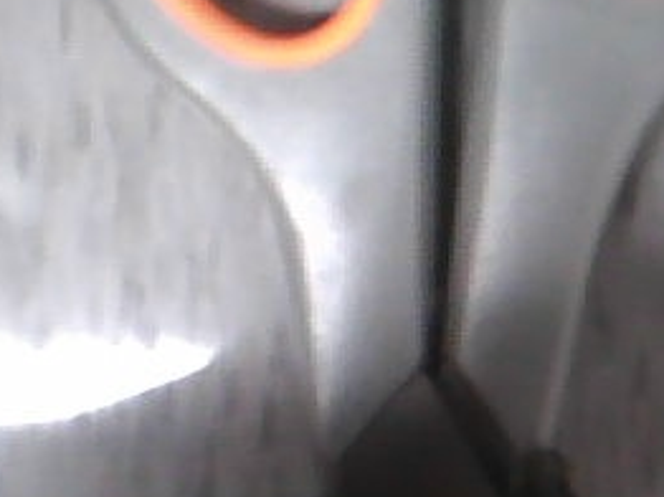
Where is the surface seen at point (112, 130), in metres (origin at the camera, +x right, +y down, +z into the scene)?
(-0.022, -0.012, 0.127)

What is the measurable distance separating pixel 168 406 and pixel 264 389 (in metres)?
0.010

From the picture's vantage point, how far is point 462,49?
11.1 cm

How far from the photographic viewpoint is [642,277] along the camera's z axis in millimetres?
125

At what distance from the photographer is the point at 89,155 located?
12.8cm

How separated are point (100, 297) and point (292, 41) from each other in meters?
0.037

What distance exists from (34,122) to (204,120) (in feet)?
0.056

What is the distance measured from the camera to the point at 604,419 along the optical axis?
12.8 cm

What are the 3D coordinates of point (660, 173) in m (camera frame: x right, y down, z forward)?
(0.033, -0.008, 0.124)

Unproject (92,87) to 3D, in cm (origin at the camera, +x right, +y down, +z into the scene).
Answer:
(-2.4, -1.6, 12.7)

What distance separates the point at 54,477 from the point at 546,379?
54mm

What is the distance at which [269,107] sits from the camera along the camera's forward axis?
0.109 meters

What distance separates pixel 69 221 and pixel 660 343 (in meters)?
0.062

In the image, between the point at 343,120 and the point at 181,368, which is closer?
the point at 343,120

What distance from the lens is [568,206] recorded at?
111 mm

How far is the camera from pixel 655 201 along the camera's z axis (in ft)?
0.408

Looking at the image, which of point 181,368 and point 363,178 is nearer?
point 363,178

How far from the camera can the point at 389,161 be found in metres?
0.109

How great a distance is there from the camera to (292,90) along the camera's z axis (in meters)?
0.109
